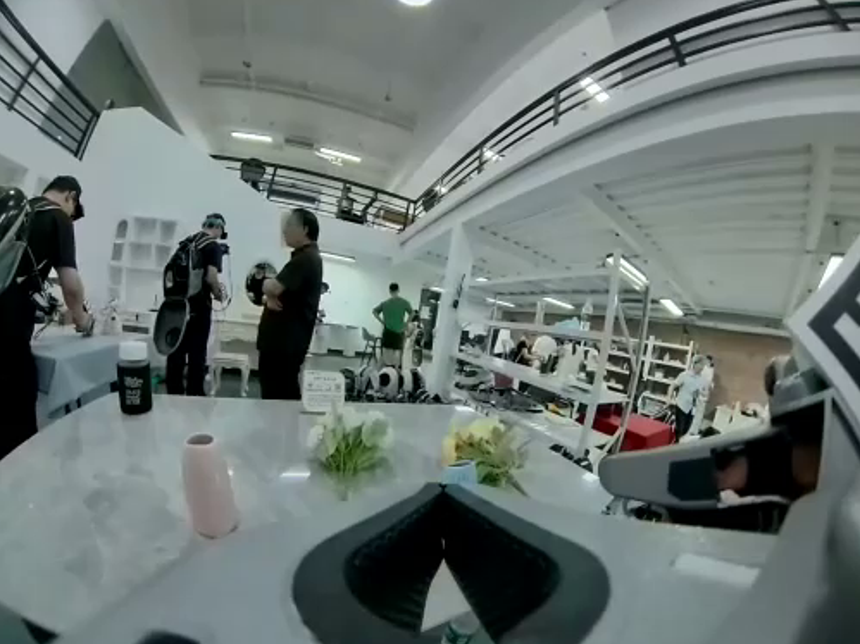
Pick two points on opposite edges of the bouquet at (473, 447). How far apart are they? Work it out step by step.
Real size ~ 16.2 cm
Edge pixels: (443, 440), (524, 460)
Size in pixels = sqrt((524 - 443)**2 + (460 - 440)**2) = 83 px
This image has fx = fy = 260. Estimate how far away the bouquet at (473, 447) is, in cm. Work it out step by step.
Depth = focal length * real size / size in pixels = 260 * 16.2 / 83 = 50.7 cm
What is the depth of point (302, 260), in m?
1.20
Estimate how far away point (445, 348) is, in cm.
323.0
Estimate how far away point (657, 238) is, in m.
2.59
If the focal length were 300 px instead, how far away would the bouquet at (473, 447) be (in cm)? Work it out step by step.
Depth = focal length * real size / size in pixels = 300 * 16.2 / 83 = 58.6 cm
